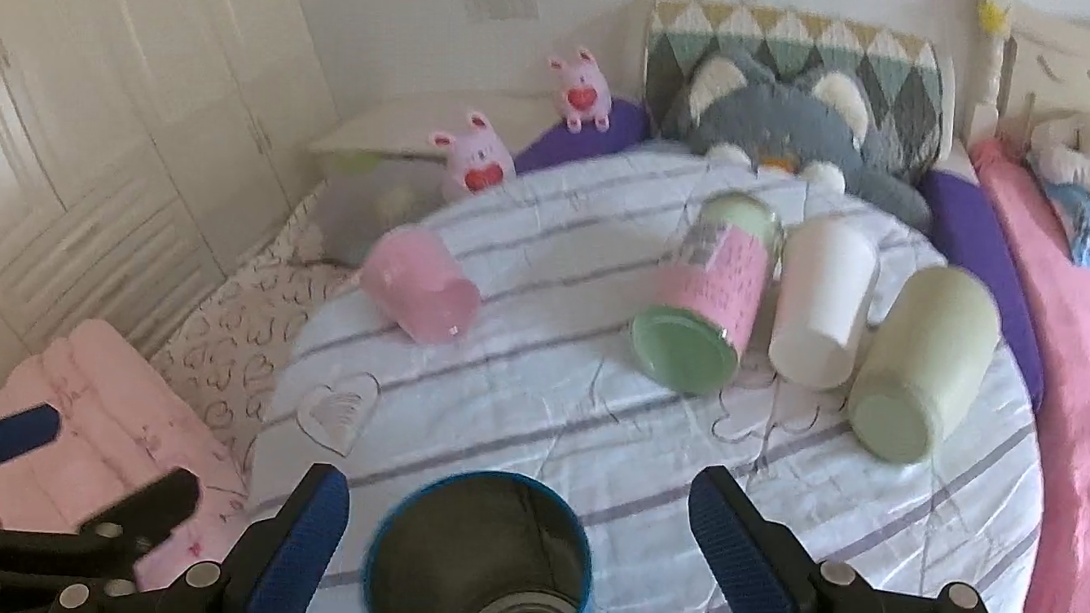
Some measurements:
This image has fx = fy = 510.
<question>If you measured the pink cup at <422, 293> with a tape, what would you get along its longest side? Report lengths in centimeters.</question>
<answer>My estimate is 8.9 cm.</answer>
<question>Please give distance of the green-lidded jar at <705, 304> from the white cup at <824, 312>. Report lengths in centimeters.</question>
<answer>Approximately 6.9 cm.</answer>
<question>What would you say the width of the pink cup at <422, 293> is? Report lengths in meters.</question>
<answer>I'd say 0.060 m.</answer>
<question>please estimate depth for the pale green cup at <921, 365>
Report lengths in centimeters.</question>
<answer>It's roughly 18.7 cm from the lens.</answer>
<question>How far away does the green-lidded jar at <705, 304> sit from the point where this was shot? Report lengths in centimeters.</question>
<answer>It's roughly 24.4 cm from the lens.</answer>
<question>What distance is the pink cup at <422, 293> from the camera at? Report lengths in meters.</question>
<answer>The camera is 0.315 m from the pink cup at <422, 293>.</answer>
